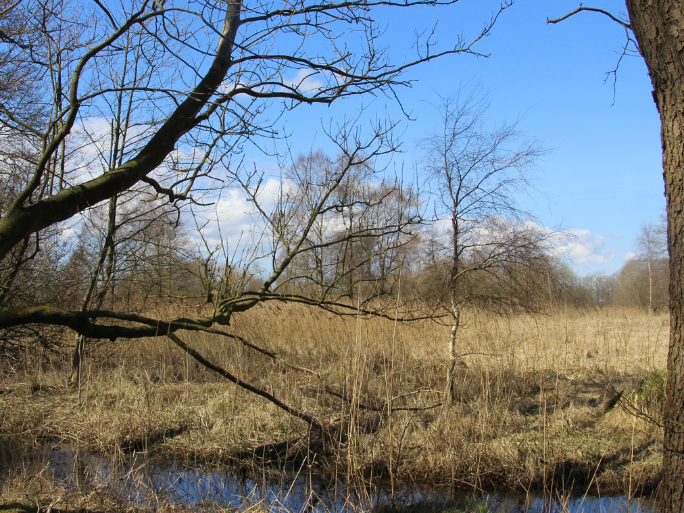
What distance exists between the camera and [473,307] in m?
9.06

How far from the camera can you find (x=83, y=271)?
33.6 ft

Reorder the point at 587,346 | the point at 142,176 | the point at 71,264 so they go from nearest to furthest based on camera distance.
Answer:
the point at 142,176, the point at 71,264, the point at 587,346

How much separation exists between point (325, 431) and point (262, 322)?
20.8 feet

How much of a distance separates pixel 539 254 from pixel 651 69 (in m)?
6.09

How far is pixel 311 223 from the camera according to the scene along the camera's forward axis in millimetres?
5148

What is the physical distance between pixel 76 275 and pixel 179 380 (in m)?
2.40

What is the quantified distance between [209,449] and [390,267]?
310cm

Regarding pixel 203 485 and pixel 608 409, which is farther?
pixel 608 409

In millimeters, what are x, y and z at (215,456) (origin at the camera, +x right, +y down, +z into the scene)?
(-1415, 2213, 7332)

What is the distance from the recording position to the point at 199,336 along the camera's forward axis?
10977 millimetres

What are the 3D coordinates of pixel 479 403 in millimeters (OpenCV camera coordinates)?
(1417, 1521, 6973)

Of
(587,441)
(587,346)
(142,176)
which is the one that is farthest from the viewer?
(587,346)

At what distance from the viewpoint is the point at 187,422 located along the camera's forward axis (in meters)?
8.17

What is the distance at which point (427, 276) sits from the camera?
9457 mm

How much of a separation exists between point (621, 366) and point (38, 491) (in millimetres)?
8844

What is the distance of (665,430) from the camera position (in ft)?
9.34

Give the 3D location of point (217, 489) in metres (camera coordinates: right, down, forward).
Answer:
(-1.17, 2.17, 6.19)

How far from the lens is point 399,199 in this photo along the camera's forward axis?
5.68 meters

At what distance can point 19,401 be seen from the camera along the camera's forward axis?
877cm

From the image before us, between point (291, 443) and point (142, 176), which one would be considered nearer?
point (142, 176)

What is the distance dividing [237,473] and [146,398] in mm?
1577

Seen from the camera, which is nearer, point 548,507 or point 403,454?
point 548,507
